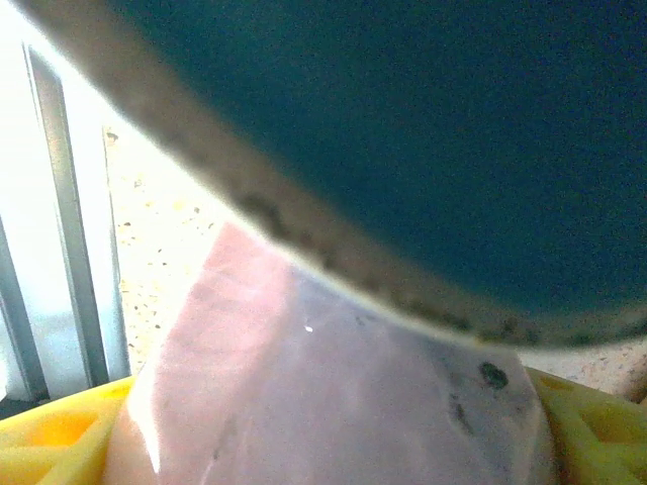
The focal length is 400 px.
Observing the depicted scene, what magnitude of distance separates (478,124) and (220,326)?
0.09 m

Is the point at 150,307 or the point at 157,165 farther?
the point at 150,307

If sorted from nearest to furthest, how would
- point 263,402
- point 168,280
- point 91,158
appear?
point 263,402
point 91,158
point 168,280

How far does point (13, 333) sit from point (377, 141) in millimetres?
168

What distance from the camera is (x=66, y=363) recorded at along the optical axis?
6.75 inches

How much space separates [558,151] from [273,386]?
107 millimetres

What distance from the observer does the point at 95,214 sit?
13.5 centimetres

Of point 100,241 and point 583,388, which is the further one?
point 100,241

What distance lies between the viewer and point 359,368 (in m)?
0.06

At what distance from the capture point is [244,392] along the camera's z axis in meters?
0.06

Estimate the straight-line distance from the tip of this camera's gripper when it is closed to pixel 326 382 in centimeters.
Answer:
3.4

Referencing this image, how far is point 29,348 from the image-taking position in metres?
0.17

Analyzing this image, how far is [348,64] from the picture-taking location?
10.8 cm

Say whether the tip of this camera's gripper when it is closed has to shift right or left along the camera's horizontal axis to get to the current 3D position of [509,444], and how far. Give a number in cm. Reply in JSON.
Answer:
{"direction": "right", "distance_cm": 2.7}

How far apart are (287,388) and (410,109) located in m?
0.09

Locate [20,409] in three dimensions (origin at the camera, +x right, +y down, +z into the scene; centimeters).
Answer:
(-14.3, 7.7, 18.4)

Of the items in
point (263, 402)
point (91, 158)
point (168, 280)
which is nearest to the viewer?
point (263, 402)

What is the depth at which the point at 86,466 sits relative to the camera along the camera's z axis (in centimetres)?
6.4

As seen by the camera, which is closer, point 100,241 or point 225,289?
point 225,289

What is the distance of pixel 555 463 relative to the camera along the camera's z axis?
0.07m

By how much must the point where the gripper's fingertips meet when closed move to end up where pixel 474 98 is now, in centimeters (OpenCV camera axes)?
(4.1, -7.6, 1.7)

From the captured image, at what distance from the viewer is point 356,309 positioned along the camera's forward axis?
7.3 cm

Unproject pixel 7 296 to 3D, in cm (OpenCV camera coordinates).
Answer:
(-12.5, 2.0, 15.4)

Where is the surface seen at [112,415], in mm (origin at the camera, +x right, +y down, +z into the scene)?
(-38, 30, 70)

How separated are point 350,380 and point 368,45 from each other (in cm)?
8.7

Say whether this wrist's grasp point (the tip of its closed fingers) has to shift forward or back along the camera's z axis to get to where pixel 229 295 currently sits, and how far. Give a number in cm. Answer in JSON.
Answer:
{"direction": "back", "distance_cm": 1.8}

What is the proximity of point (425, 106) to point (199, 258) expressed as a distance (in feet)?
0.30
